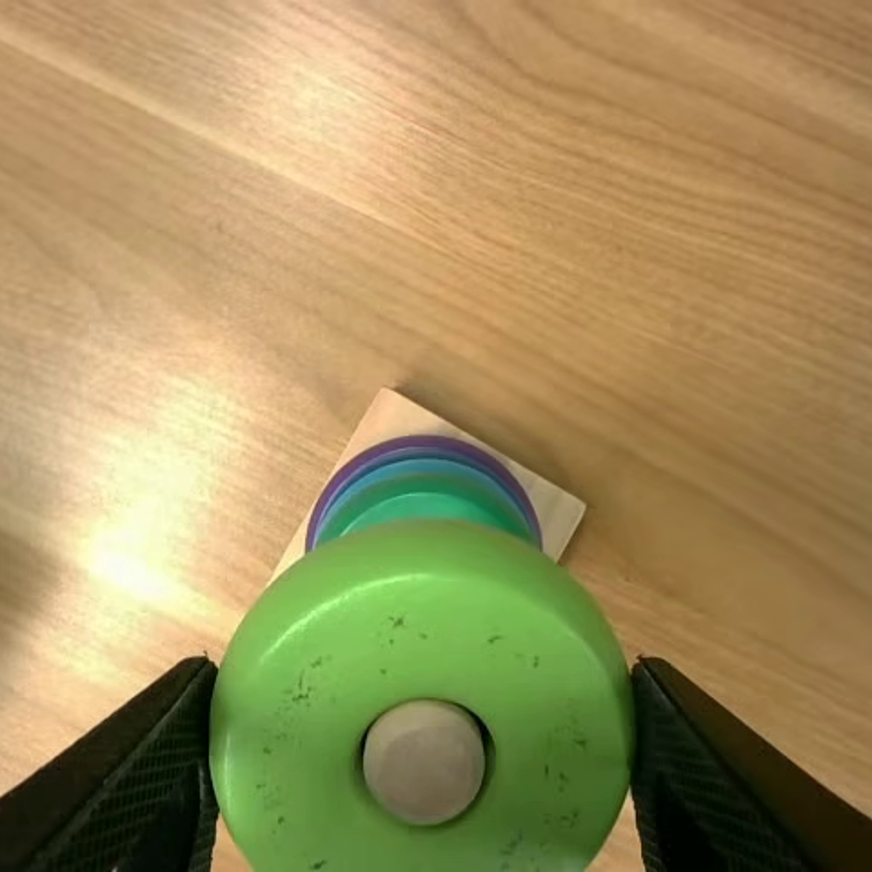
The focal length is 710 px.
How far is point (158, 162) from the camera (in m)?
0.263
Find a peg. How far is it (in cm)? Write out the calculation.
Pixel: (422, 763)
Edges: (425, 700), (425, 825)
Size in pixels = 825 − 700 = 125 px
Real size ≈ 1.5 cm
Distance = focal length × real size ÷ size in pixels = 710 × 1.5 ÷ 125 = 8.5 cm
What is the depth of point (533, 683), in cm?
8.1
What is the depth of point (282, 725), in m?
0.080
